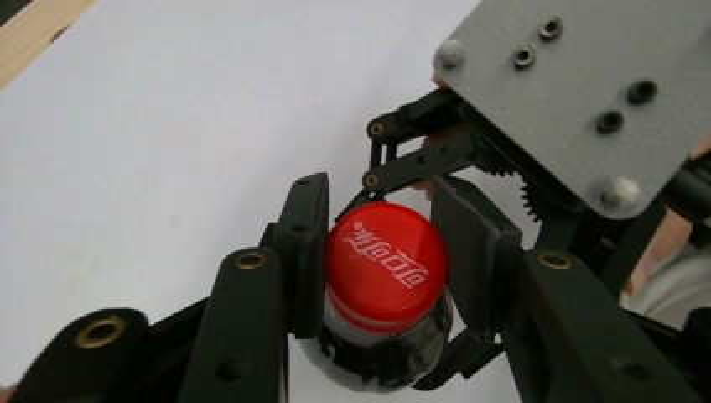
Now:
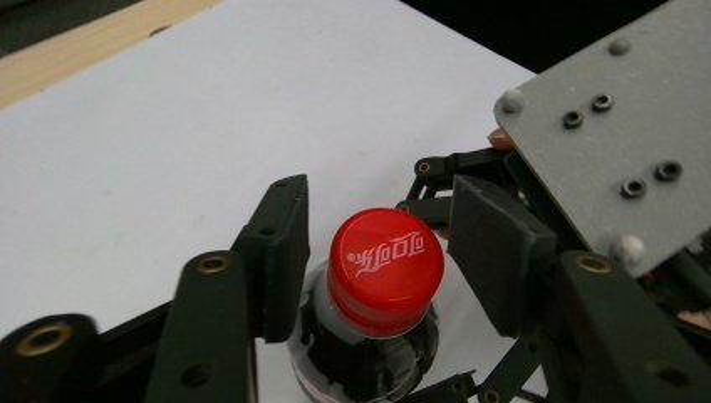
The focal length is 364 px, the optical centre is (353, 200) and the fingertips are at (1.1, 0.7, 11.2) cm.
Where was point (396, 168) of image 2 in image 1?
[356, 113]
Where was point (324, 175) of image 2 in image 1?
[287, 142]
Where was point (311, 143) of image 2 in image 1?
[262, 112]
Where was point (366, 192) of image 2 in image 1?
[332, 146]
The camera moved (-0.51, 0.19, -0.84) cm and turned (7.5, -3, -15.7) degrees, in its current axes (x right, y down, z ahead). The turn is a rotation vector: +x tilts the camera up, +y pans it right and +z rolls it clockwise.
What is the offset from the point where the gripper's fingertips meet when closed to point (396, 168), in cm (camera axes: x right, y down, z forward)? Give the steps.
In image 1: (356, 113)
Lens distortion: small
With the camera's turn undone = (356, 113) rotated by (-7.5, 3, 15.7) degrees = (391, 168)
Disparity in x = 391 − 396 = -5 px, too small to triangulate
Depth by eye ≈ 33.8 cm
Right of the camera = (x − centre x) × depth / focal length = (396 − 353) × 33.8 / 364 = 4.0 cm
Down from the camera = (y − centre y) × depth / focal length = (168 − 200) × 33.8 / 364 = -3.0 cm
Offset = (right, down, depth) − fingertips = (4.0, -3.0, 33.8) − (1.1, 0.7, 11.2) = (2.9, -3.7, 22.6) cm
Between the fingers? no
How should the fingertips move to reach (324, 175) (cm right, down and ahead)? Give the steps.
In image 1: (287, 142)
Lens distortion: small
With the camera's turn undone = (287, 142) rotated by (-7.5, 3, 15.7) degrees = (318, 177)
Disparity in x = 318 − 324 = -6 px, too small to triangulate
Depth by eye ≈ 32.4 cm
Right of the camera = (x − centre x) × depth / focal length = (324 − 353) × 32.4 / 364 = -2.6 cm
Down from the camera = (y − centre y) × depth / focal length = (175 − 200) × 32.4 / 364 = -2.2 cm
Offset = (right, down, depth) − fingertips = (-2.6, -2.2, 32.4) − (1.1, 0.7, 11.2) = (-3.7, -2.9, 21.2) cm
Between the fingers? no
